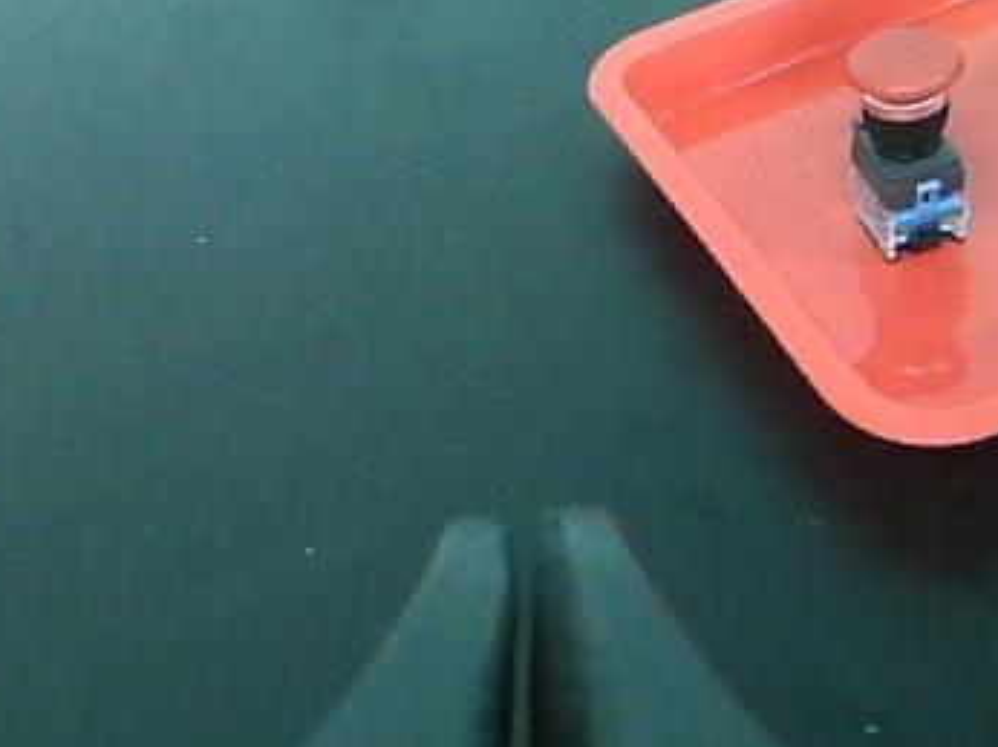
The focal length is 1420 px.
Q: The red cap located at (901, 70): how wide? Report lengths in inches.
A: 1.4
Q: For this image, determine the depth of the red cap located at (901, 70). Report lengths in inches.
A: 18.5
